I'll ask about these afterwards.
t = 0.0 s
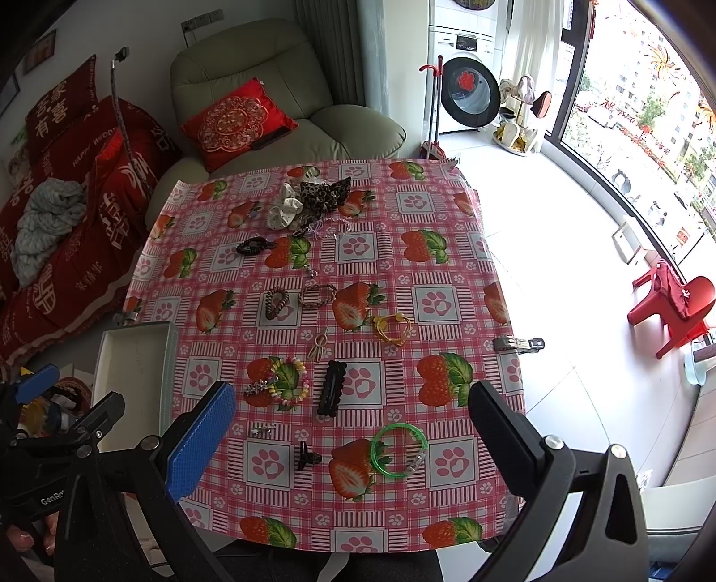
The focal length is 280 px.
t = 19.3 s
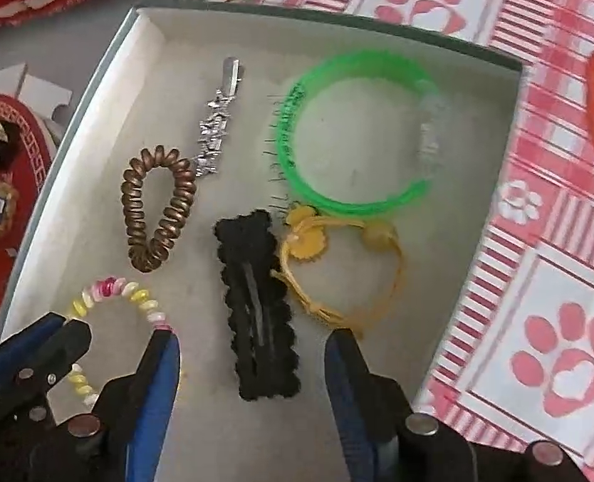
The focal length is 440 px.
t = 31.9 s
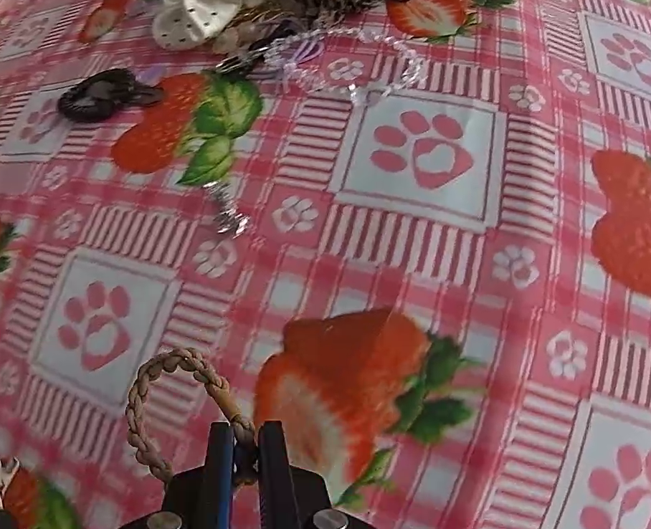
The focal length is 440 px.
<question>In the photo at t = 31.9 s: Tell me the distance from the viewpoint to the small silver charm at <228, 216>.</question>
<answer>Around 19.9 cm</answer>
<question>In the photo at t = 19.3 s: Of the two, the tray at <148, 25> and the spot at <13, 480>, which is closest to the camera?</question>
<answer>The spot at <13, 480></answer>
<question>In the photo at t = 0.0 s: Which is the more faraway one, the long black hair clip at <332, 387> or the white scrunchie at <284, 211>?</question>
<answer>The white scrunchie</answer>
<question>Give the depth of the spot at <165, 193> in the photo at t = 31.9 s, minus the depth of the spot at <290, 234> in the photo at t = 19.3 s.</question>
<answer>3.1 cm</answer>
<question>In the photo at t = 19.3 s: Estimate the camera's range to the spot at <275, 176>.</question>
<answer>Around 19.8 cm</answer>
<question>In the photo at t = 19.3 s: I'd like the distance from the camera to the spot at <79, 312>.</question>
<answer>Around 20.3 cm</answer>
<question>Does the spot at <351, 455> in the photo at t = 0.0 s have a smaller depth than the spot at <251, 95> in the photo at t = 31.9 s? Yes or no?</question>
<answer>No</answer>
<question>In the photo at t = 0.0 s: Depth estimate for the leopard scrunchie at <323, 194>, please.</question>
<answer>Around 52.2 cm</answer>
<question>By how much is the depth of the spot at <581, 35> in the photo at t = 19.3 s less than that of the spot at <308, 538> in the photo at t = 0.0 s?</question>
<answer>10.7 cm</answer>
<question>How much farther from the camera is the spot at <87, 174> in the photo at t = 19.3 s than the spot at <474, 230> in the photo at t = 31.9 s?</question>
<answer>5.2 cm</answer>
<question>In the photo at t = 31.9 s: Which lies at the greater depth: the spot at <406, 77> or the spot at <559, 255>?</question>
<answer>The spot at <406, 77></answer>
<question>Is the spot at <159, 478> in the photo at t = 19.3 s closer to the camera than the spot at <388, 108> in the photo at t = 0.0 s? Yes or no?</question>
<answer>Yes</answer>
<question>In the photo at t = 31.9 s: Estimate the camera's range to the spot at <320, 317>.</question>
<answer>Around 17.5 cm</answer>
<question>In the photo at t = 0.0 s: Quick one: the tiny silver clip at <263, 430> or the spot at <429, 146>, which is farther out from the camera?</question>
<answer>The spot at <429, 146></answer>
